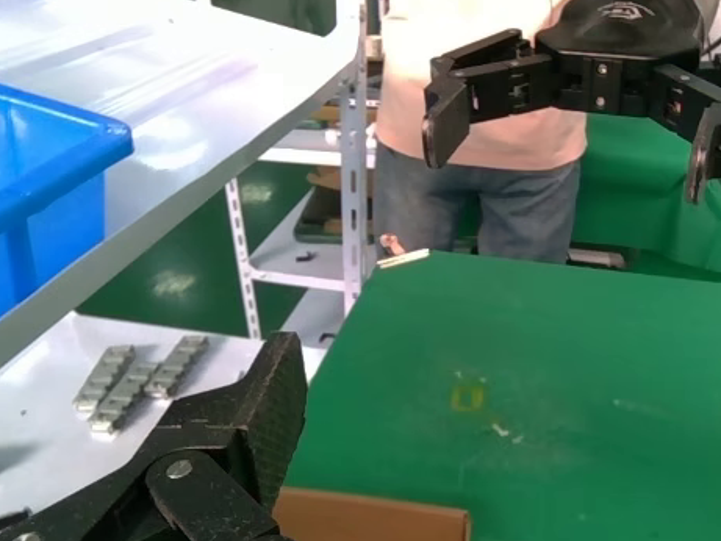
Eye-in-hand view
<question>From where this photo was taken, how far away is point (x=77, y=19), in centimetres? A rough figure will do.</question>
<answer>70</answer>
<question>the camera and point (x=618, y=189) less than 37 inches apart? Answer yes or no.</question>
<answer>No</answer>
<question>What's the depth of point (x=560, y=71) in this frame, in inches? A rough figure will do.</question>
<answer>12</answer>
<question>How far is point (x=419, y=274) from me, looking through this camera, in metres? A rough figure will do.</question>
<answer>0.89</answer>
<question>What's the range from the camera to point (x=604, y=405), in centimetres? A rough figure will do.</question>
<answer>66</answer>
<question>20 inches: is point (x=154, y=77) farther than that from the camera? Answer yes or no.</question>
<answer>Yes</answer>
